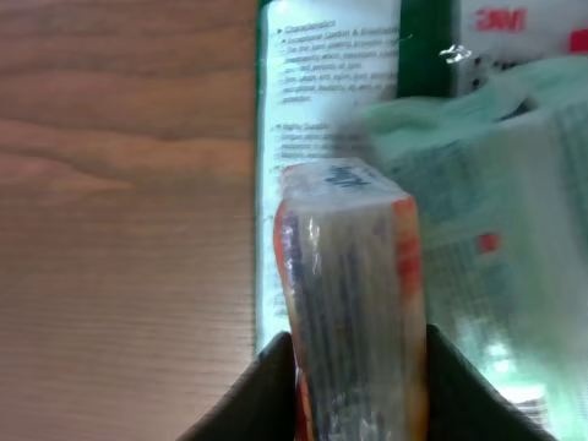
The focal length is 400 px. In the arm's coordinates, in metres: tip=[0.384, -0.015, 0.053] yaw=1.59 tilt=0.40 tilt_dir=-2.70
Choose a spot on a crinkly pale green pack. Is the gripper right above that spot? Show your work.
Crinkly pale green pack: at (581, 288)
Where the gripper would land: (347, 364)
Gap right in the picture ≈ 0.059 m
Gap up in the picture ≈ 0.017 m
Picture right, in the arm's axes = (cos(yaw), sin(yaw)) = (cos(1.59), sin(1.59)) = (-0.019, 1.000)
Picture up, in the arm's axes = (-sin(yaw), cos(yaw)) = (-1.000, -0.019)
Move = gap right * picture right + gap up * picture up = 0.059 * (-0.019, 1.000) + 0.017 * (-1.000, -0.019) = (-0.018, 0.059) m
Goal = tip + move = (0.384, -0.015) + (-0.018, 0.059) = (0.366, 0.044) m
Distance to move = sqrt((-0.018)^2 + 0.059^2) = 0.062 m
Lined up (within 0.02 m)? 0.062 >= 0.02, so no
